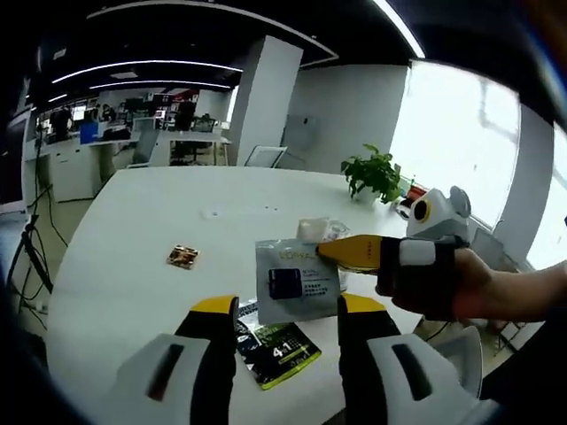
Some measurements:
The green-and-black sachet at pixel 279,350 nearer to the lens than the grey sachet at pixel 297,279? no
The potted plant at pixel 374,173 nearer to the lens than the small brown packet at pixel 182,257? no
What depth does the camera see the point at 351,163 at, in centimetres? 103.4
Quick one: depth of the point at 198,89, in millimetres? 4588
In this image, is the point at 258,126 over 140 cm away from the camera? yes
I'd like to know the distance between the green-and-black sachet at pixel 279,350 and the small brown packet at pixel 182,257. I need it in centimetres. 28.6
